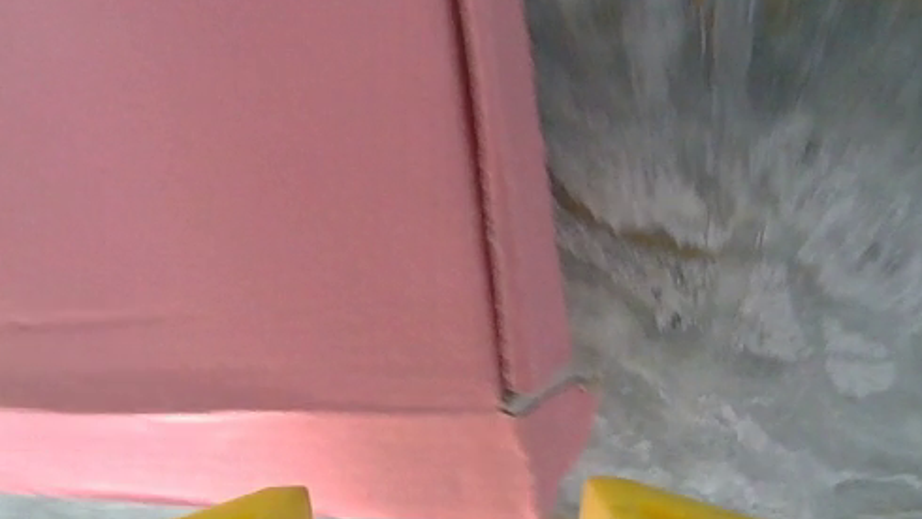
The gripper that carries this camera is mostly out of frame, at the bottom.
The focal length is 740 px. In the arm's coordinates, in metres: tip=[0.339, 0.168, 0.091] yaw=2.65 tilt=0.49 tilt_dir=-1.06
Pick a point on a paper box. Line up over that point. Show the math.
Paper box: at (192, 143)
Going straight down, the gripper lands at: (537, 404)
Error right in the picture ≈ -0.075 m
Error up in the picture ≈ 0.045 m
Picture right, in the arm's axes = (cos(yaw), sin(yaw)) = (cos(2.65), sin(2.65)) = (-0.882, 0.472)
Picture up, in the arm's axes = (-sin(yaw), cos(yaw)) = (-0.472, -0.882)
Move = error right × picture right + error up × picture up = -0.075 × (-0.882, 0.472) + 0.045 × (-0.472, -0.882) = (0.045, -0.075) m
Target = tip + move = (0.339, 0.168) + (0.045, -0.075) = (0.384, 0.093) m
Length of the move = √(0.045² + (-0.075)²) = 0.087 m
Already lined up (within 0.02 m)? 0.087 ≥ 0.02, so no
